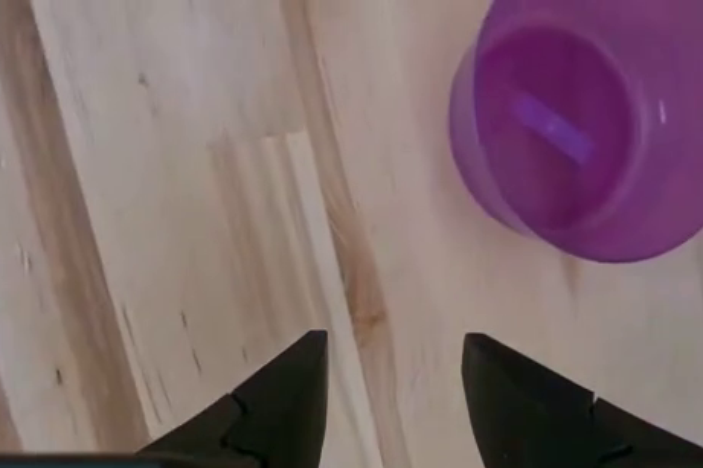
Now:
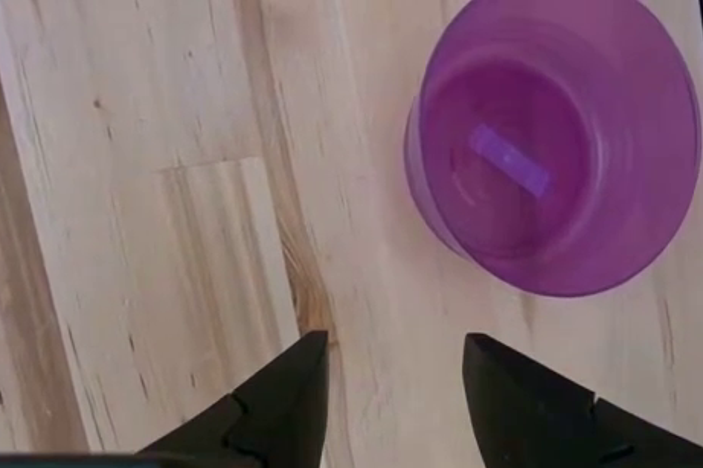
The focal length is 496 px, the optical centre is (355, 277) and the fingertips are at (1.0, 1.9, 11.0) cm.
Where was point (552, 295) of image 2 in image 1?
[598, 261]
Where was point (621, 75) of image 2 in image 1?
[668, 41]
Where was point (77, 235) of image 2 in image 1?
[127, 214]
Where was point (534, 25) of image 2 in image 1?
out of view
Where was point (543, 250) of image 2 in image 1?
[587, 216]
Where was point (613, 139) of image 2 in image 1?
[657, 105]
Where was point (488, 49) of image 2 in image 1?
[530, 17]
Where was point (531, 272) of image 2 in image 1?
[576, 237]
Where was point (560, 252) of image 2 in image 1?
[604, 218]
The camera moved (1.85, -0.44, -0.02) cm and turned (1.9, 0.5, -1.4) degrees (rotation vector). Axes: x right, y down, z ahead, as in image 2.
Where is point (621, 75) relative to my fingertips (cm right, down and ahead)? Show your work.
In image 1: (668, 41)
Lens distortion: small
Without the rotation = (668, 41) rotated by (-1.9, -0.5, 1.4) degrees = (663, 70)
Parallax in x = 663 − 621 = 42 px
Pixels from centre = 663 − 355 = 308 px
Depth = (focal length × move right − pixels from centre × move ahead) ÷ parallax = (496 × 1.85 − 308 × (-0.02)) ÷ 42 = (917.6 − (-6.16)) ÷ 42 = 923.76 ÷ 42 = 22.0 cm
Right of the camera ≈ 12.0 cm
Down from the camera ≈ -9.1 cm
From the fingertips = (right, down, depth) − fingertips = (12.0, -9.1, 22.0) − (1.0, 1.9, 11.0) = (11.0, -11.0, 11.0) cm
Between the fingers? no
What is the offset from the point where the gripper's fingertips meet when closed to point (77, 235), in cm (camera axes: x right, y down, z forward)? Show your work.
In image 1: (127, 214)
Lens distortion: small
Without the rotation = (127, 214) rotated by (-1.9, -0.5, 1.4) degrees = (124, 225)
Parallax in x = 124 − 77 = 47 px
Pixels from centre = 124 − 355 = -231 px
Depth = (focal length × move right − pixels from centre × move ahead) ÷ parallax = (496 × 1.85 − (-231) × (-0.02)) ÷ 47 = (917.6 − 4.62) ÷ 47 = 912.98 ÷ 47 = 19.4 cm
Right of the camera = (x − centre x) × depth ÷ focal length = (77 − 355) × 19.4 ÷ 496 = -10.9 cm
Down from the camera = (y − centre y) × depth ÷ focal length = (235 − 277) × 19.4 ÷ 496 = -1.6 cm
From the fingertips = (right, down, depth) − fingertips = (-10.9, -1.6, 19.4) − (1.0, 1.9, 11.0) = (-11.9, -3.5, 8.4) cm
Between the fingers? no
